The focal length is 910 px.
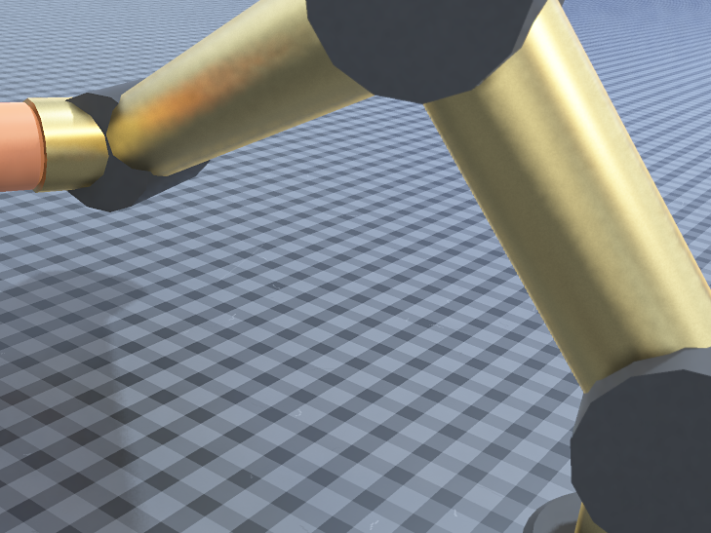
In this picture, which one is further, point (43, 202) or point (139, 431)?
point (43, 202)

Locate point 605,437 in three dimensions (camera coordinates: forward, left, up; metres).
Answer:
(0.324, -0.089, -0.061)

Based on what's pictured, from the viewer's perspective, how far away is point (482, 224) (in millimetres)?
875

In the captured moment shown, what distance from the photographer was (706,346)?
32.4 centimetres

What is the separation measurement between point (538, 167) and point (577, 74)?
35 millimetres

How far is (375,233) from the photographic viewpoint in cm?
82.1

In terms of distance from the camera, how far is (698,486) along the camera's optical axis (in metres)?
0.317

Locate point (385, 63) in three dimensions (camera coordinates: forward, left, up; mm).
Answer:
(308, -10, 68)

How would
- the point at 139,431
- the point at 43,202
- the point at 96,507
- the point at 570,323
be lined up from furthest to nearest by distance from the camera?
the point at 43,202
the point at 139,431
the point at 96,507
the point at 570,323

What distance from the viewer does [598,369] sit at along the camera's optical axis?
0.333 m

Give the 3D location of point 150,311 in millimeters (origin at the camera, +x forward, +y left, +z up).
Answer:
(629, 140, -31)

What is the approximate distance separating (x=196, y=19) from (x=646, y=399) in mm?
1763

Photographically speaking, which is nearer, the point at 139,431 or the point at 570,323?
the point at 570,323

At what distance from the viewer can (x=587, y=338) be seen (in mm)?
330

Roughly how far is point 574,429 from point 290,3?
202 mm

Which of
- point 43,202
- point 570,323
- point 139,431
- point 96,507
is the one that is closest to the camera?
point 570,323

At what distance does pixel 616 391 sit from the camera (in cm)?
31.6

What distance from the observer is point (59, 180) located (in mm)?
584

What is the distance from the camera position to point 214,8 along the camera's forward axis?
213.0cm

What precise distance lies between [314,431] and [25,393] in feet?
0.538

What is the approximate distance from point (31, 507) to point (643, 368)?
0.284 meters

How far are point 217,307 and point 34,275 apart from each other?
137 mm
